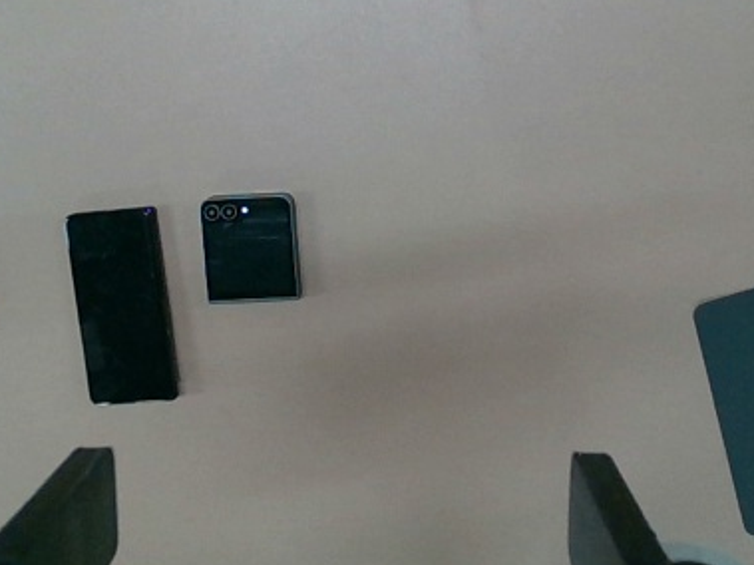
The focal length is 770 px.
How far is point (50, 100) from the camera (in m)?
0.60
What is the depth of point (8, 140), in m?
0.60
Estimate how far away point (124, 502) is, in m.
0.65
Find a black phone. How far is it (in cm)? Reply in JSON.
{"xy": [116, 249], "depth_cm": 60.4}
